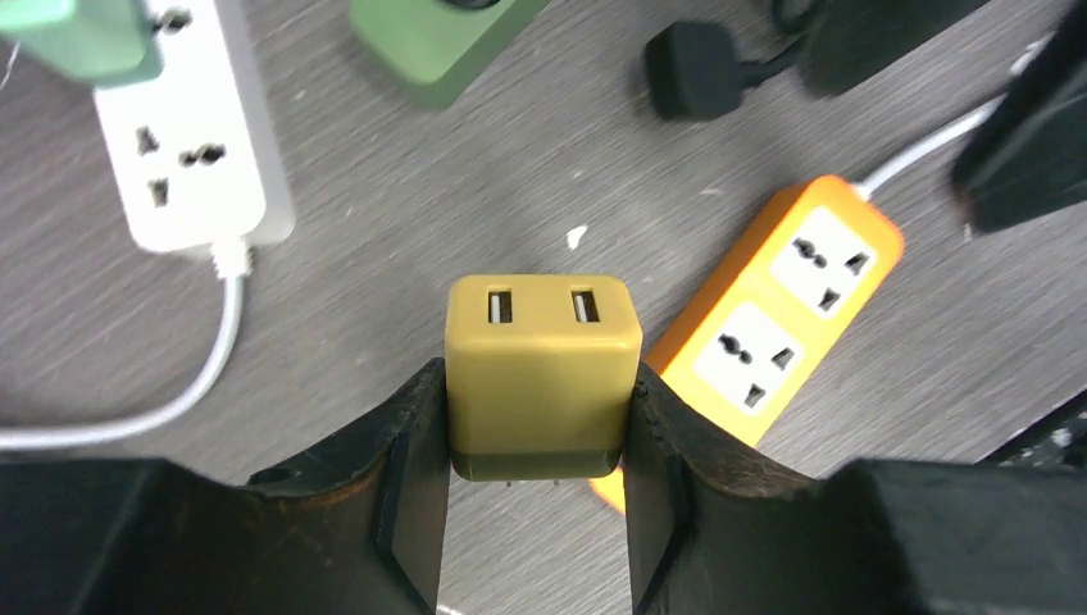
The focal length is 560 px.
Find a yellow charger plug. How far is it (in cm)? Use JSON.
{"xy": [541, 329], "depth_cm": 10.9}
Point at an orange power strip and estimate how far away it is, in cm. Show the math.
Position in the image: (768, 314)
Opposite edges: (724, 259), (832, 345)
Size in the image = sqrt((832 - 724)**2 + (345 - 259)**2) = 138 px
True size ~ 5.5 cm
Distance = focal length * true size / size in the image = 560 * 5.5 / 138 = 22.3 cm
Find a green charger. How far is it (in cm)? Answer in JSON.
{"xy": [436, 39], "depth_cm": 20.8}
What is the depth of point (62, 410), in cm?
22.6
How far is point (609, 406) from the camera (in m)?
0.12
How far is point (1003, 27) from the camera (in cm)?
25.7
